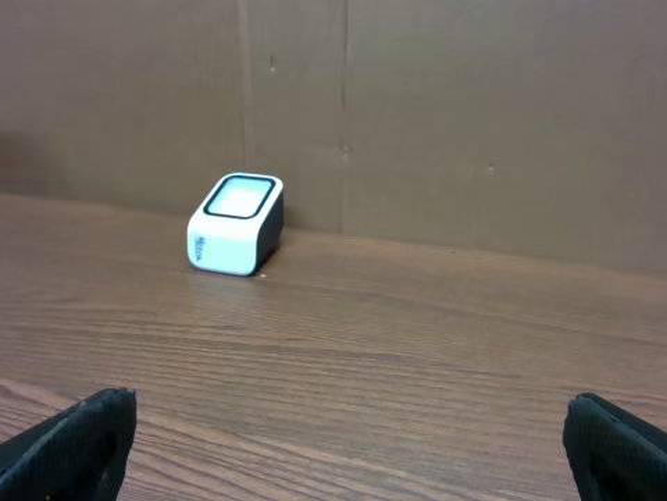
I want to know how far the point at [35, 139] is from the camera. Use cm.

The camera is 75.9 cm from the point at [35, 139].

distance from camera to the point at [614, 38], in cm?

Close to 47.0 cm.

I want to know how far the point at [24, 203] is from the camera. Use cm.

Looks like 75.9 cm.

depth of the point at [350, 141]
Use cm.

I'd say 60.2 cm.

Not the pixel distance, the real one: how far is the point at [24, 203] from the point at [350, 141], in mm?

~559 mm

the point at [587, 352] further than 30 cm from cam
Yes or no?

Yes.

